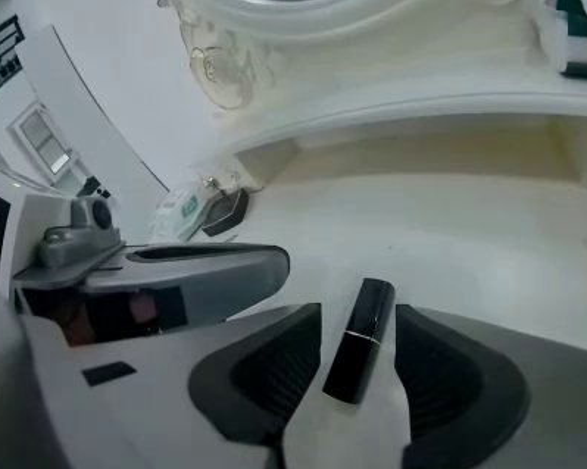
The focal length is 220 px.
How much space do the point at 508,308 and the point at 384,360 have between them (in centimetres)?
8.1

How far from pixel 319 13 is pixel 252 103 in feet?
0.66

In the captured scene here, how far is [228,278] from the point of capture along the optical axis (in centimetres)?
11.5

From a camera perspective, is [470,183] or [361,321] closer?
[361,321]

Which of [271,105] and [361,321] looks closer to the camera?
[361,321]

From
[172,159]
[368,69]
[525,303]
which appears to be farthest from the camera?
[172,159]

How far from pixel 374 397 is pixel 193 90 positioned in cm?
55.2

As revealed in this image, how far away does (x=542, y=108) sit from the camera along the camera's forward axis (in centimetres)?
5.7

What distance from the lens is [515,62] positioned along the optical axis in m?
0.08

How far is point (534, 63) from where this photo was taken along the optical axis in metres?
0.07

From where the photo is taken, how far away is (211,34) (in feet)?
0.87

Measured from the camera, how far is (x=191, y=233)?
36.0 cm

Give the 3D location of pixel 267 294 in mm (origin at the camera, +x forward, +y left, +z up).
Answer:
(131, 16, -34)

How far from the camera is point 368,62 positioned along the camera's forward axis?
191 mm

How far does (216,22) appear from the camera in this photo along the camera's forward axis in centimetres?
23.9

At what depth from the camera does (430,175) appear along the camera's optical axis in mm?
179

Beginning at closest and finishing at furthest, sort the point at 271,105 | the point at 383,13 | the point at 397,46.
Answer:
the point at 383,13, the point at 397,46, the point at 271,105

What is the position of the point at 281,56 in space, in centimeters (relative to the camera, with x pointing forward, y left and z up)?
(24.4, 2.9, 23.1)

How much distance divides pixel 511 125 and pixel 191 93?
0.57 meters

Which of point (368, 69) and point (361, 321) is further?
point (368, 69)

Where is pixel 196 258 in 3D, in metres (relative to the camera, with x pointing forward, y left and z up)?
(0.115, 0.049, -0.012)

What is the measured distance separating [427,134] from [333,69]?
0.14m

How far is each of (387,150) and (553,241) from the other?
0.652ft
